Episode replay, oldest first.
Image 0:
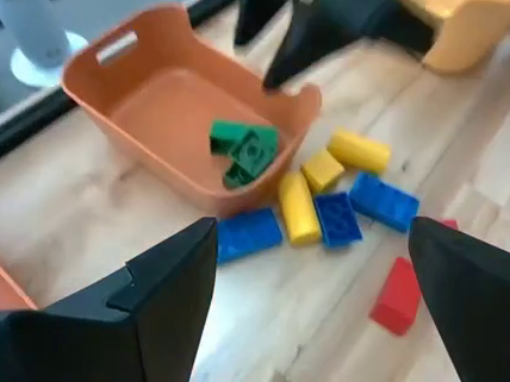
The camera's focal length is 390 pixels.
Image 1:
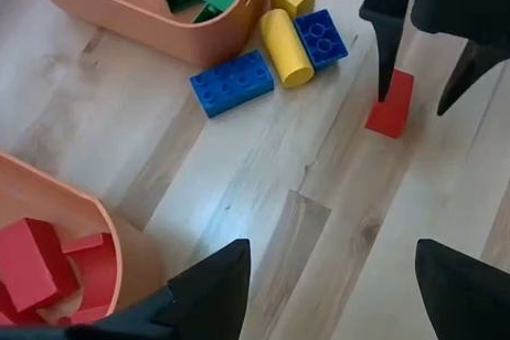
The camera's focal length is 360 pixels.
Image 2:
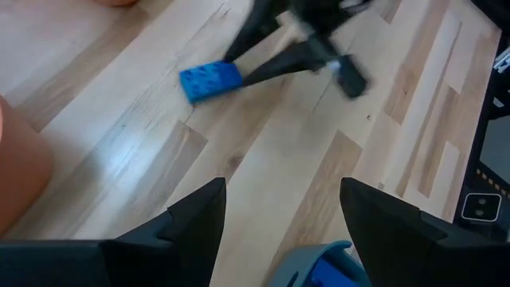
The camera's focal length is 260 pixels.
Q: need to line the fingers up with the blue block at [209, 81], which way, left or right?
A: left
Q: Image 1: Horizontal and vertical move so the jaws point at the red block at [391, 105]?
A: 0.071 m to the right, then 0.024 m up
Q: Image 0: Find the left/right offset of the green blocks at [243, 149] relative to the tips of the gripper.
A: 0.041 m to the left
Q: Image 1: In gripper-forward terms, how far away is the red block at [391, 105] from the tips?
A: 0.234 m
